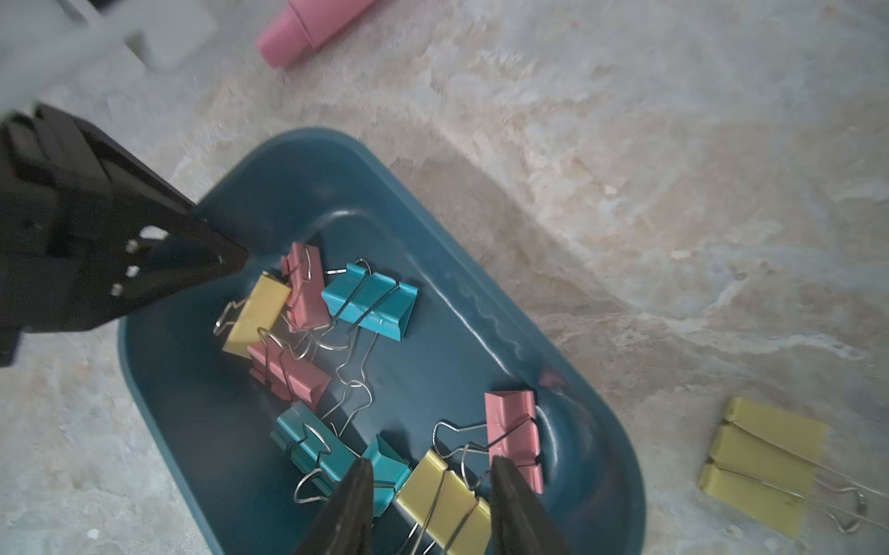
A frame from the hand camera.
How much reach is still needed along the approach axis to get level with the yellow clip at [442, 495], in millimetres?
45 mm.
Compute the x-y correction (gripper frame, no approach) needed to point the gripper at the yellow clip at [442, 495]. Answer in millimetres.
Right by 5 mm, then down by 81 mm.
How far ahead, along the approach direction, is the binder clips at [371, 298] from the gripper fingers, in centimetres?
10.6 cm.
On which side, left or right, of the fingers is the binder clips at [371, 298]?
Left.
